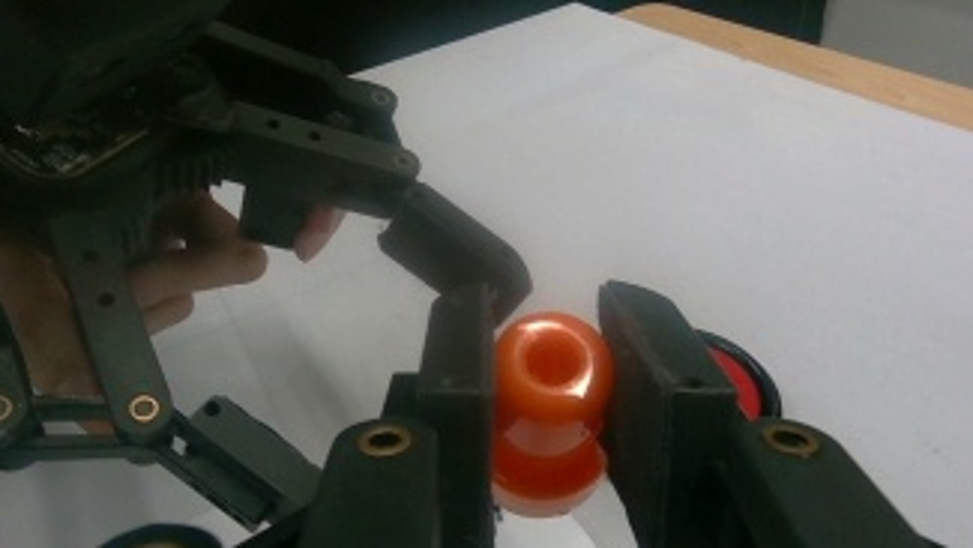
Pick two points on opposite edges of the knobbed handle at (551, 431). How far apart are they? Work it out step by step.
Actual span ≈ 2.9 cm
Edge pixels: (549, 514), (555, 313)
Span in pixels = √((555 - 549)² + (514 - 313)²) = 201 px
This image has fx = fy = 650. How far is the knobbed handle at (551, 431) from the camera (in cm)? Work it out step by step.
Depth = focal length × actual span / span in pixels = 650 × 2.9 / 201 = 9.4 cm
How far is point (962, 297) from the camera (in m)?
0.265
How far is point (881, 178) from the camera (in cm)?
33.6
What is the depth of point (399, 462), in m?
0.065
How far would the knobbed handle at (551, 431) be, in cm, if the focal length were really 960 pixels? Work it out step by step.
Depth = focal length × actual span / span in pixels = 960 × 2.9 / 201 = 13.9 cm
